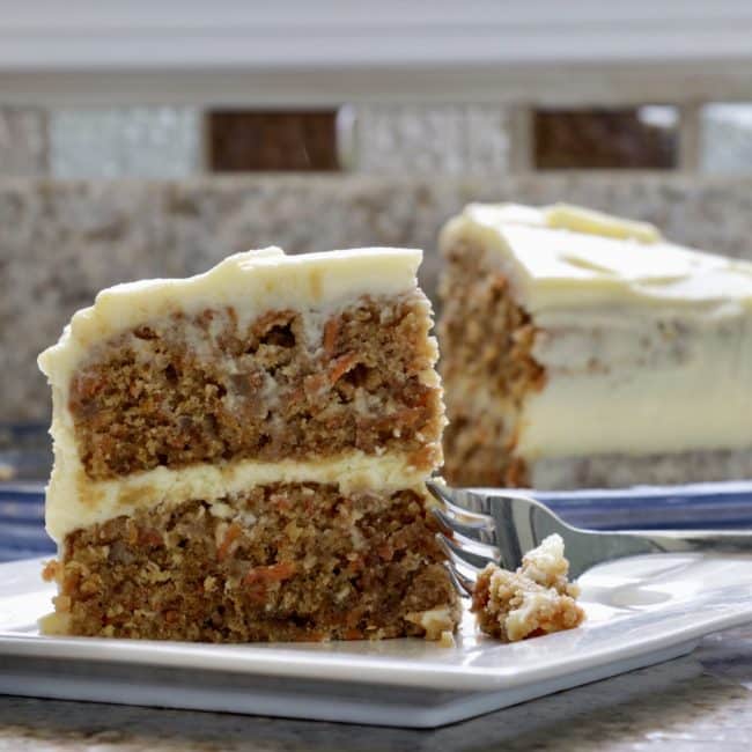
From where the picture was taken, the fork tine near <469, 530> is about 59cm away.
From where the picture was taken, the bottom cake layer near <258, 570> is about 59cm away.
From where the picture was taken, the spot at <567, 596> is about 56cm away.
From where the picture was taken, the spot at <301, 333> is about 59cm away.
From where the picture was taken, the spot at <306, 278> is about 58cm away.
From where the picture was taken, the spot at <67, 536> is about 59cm away.
